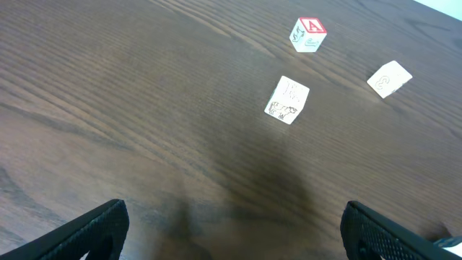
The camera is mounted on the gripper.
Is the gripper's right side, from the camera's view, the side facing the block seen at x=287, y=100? yes
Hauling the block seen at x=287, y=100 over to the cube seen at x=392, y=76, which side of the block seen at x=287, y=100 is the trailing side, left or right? left
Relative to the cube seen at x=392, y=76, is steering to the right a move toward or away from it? toward
